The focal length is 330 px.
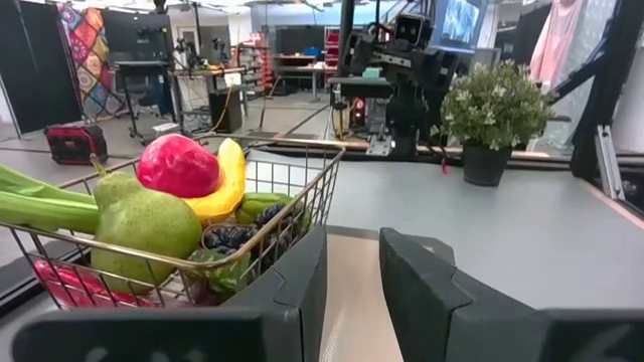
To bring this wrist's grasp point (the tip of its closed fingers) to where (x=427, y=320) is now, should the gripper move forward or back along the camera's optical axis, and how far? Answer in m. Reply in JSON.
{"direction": "back", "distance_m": 0.040}

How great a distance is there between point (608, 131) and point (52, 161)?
367.8 centimetres

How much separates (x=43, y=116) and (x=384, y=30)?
15.702 feet

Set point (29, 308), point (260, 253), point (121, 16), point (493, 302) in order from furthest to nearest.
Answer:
point (121, 16), point (29, 308), point (260, 253), point (493, 302)

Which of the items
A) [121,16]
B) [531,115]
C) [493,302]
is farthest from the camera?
[121,16]

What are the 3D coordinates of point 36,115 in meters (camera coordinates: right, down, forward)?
(-3.354, -0.802, 3.753)

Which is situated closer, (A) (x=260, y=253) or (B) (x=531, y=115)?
(A) (x=260, y=253)

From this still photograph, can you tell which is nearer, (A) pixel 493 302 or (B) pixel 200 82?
(A) pixel 493 302

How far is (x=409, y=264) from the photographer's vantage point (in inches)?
3.08

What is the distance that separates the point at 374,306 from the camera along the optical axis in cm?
27.6

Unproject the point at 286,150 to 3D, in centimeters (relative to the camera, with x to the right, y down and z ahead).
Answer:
(-7.5, -6.5, 63.1)

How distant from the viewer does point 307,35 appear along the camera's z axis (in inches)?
174.69

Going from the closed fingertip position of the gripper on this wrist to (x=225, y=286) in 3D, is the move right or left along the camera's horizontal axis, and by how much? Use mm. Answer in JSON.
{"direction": "left", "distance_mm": 84}

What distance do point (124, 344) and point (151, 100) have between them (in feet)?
14.611

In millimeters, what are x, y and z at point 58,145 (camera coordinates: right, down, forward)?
(-2448, -357, 2967)

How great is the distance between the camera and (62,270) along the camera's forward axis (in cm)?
25.8

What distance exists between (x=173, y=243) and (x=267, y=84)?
4595 millimetres

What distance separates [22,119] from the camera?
11.986ft

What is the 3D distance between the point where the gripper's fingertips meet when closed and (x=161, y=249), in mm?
189

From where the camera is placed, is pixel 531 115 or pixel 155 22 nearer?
pixel 531 115

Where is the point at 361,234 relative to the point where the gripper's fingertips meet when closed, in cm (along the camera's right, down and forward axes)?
(3.1, 3.8, 25.8)

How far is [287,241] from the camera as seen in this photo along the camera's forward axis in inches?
12.04

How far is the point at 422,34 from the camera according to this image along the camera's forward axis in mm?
500

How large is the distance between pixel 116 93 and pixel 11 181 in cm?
463.8

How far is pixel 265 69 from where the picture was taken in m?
4.492

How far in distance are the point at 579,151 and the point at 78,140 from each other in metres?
3.634

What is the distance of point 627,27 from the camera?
21.37 inches
